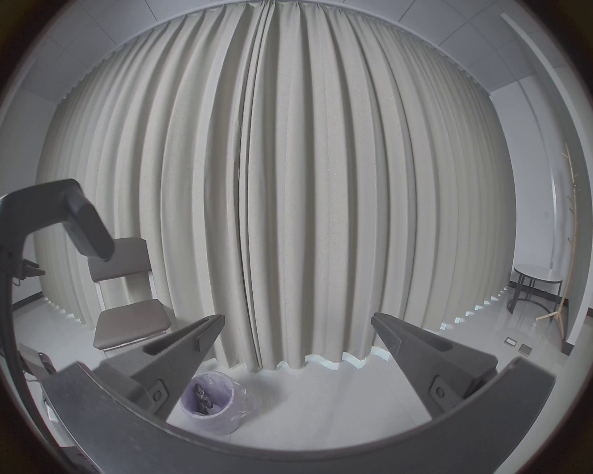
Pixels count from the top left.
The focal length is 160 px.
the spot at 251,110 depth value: 0.605 m
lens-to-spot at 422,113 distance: 0.650 m
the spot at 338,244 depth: 0.728 m
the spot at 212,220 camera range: 0.669 m
